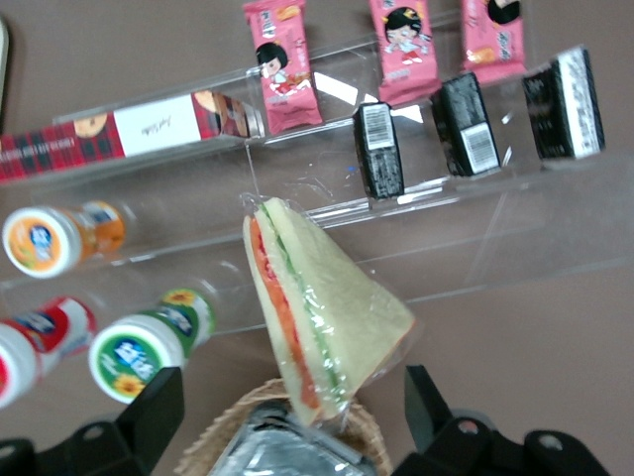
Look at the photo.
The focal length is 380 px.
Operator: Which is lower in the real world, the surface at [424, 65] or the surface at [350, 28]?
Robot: surface at [350, 28]
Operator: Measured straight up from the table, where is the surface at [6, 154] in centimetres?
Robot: 11.6
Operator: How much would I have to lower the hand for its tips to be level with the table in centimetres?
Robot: 29.9
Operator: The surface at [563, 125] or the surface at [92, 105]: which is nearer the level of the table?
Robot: surface at [92, 105]
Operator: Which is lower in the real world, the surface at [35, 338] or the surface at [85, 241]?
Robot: surface at [85, 241]
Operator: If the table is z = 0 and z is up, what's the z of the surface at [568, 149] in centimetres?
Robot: 14.0
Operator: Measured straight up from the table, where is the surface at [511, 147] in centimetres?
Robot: 2.3
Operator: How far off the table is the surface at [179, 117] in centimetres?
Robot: 11.3
